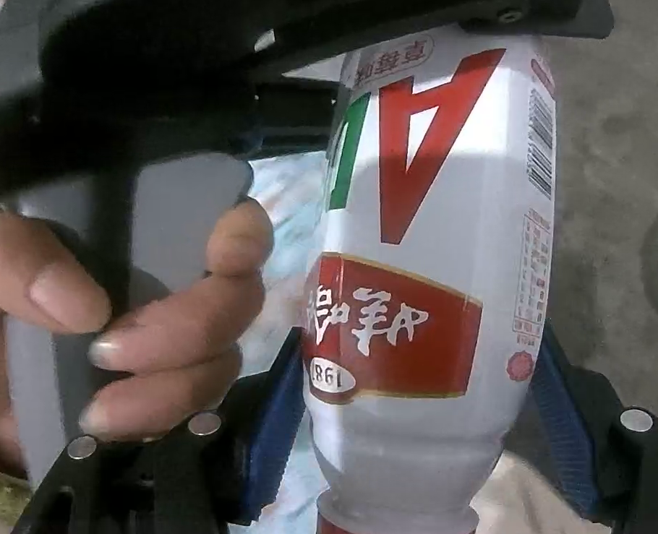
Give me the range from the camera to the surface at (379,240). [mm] About 91 millimeters.
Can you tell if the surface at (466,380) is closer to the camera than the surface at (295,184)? Yes.
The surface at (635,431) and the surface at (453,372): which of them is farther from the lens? The surface at (453,372).
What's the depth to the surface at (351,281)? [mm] About 93 millimeters.
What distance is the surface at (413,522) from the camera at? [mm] About 83 millimeters.
